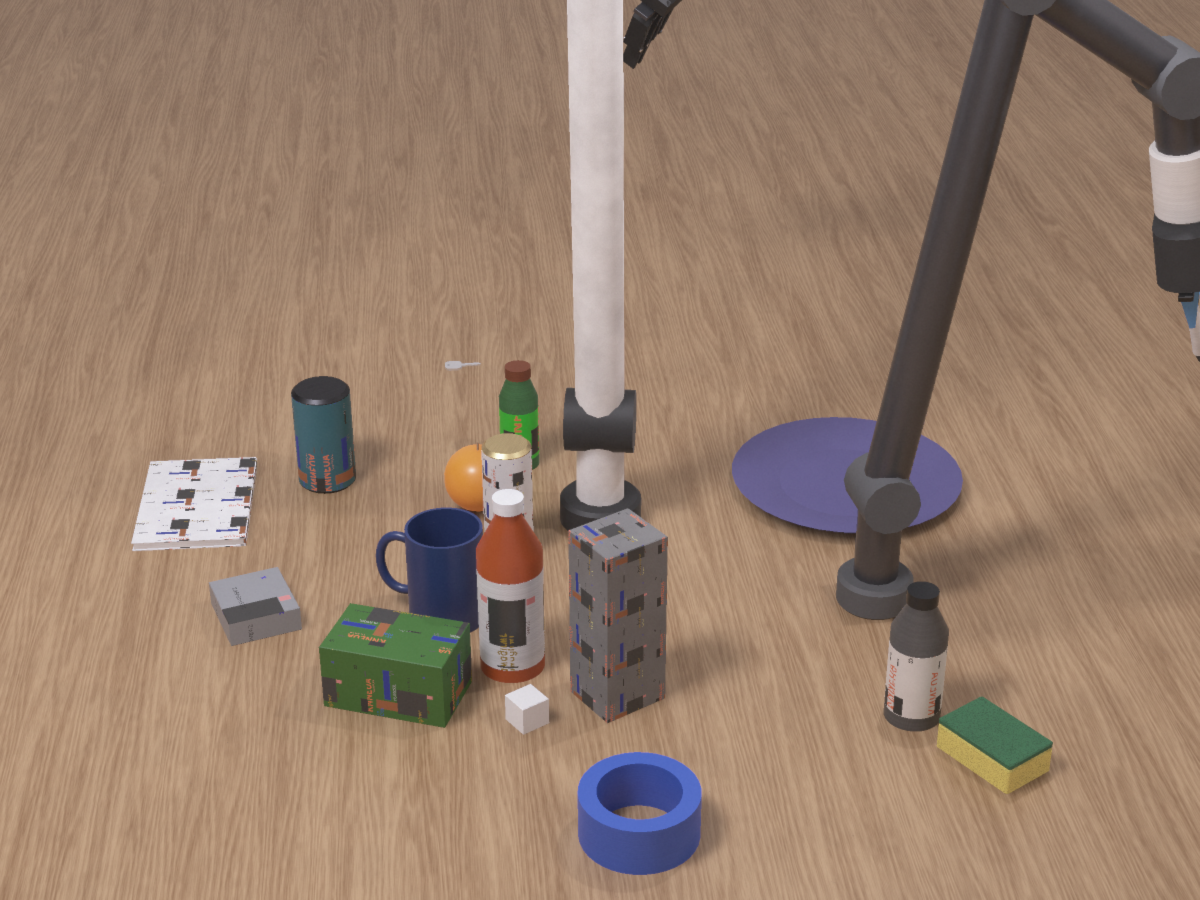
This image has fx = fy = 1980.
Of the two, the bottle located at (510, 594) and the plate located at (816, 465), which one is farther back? the plate
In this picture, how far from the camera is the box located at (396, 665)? approx. 1.87m
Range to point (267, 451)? approx. 2.35m
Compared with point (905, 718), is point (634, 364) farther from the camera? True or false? true
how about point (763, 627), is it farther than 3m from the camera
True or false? false
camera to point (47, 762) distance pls approx. 1.84m
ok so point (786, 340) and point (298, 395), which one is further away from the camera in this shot point (786, 340)
